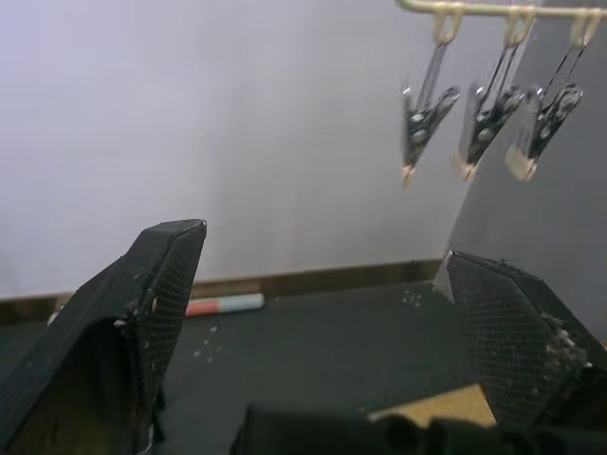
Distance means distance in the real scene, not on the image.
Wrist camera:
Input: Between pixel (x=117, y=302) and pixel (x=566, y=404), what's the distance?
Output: Roughly 7.8 cm in a straight line.
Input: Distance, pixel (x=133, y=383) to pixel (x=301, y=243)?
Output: It's about 83.6 cm.
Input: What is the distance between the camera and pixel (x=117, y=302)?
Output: I'd say 6.2 cm.
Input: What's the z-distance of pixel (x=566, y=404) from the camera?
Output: Estimated at 6.3 cm.
